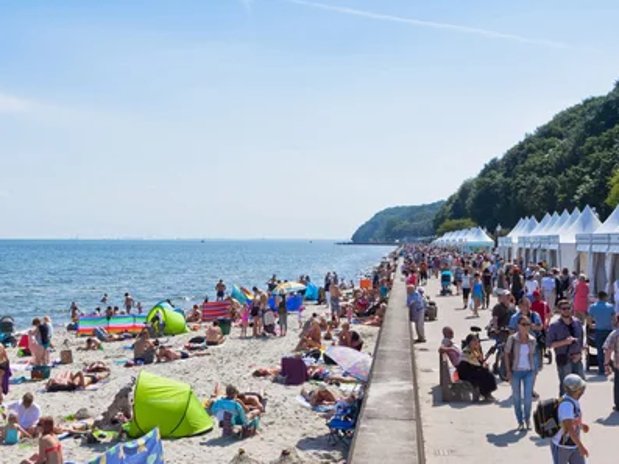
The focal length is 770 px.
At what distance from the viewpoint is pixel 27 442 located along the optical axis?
1208 centimetres

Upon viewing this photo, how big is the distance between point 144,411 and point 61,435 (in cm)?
157

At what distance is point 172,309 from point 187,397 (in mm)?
16999

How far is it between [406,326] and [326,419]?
309 inches

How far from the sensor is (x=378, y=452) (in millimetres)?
8148

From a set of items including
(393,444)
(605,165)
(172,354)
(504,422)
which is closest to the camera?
(393,444)

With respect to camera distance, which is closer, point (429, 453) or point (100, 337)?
point (429, 453)

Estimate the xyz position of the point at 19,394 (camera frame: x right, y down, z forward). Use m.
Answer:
(-6.54, 3.68, 16.86)

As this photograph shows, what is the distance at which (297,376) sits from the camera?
16459 millimetres

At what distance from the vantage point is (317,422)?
1293 cm

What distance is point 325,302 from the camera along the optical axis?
40.4 metres

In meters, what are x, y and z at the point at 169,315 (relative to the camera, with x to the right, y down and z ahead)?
(-5.19, 3.09, 27.99)

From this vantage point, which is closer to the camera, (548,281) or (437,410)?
(437,410)

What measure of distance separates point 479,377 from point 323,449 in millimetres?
2678

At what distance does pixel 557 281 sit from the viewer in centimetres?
2183

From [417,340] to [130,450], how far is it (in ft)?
35.5

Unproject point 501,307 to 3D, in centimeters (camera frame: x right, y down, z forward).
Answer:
(350, 139, 1428)

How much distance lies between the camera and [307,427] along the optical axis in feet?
41.3

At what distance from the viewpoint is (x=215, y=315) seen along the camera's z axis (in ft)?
98.0

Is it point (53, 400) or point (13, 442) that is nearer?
point (13, 442)

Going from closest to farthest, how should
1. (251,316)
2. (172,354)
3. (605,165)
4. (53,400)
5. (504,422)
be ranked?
(504,422) < (53,400) < (172,354) < (251,316) < (605,165)

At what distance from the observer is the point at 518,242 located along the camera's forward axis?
122 ft

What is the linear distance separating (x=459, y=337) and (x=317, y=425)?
24.7ft
